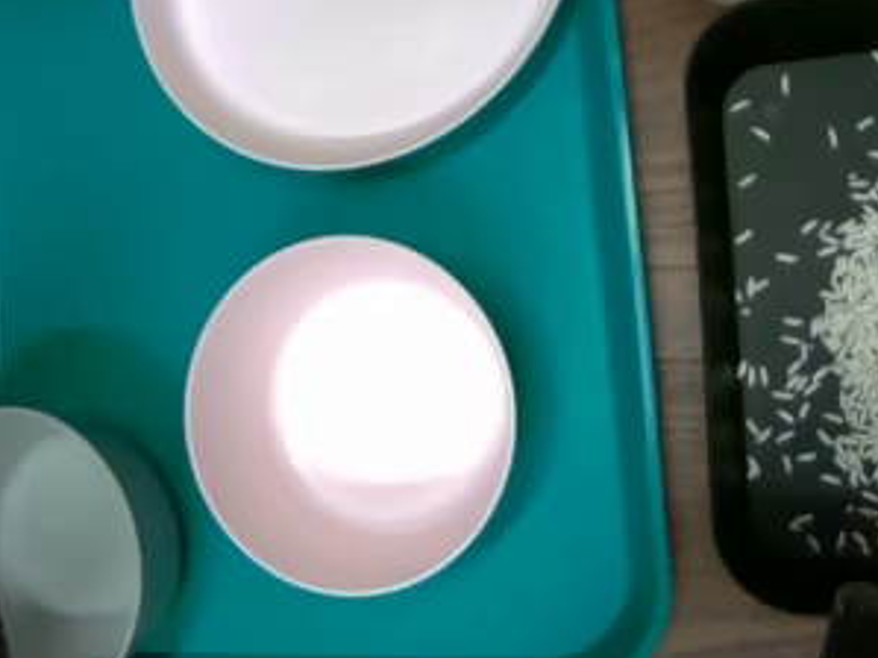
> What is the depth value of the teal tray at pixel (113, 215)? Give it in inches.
Looks like 16.3 in.
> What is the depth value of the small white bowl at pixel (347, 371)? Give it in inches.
Looks like 14.0 in.
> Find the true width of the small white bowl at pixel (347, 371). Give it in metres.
roughly 0.117 m
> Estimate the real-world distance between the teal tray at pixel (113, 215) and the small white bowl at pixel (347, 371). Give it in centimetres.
The distance is about 13.6 cm.
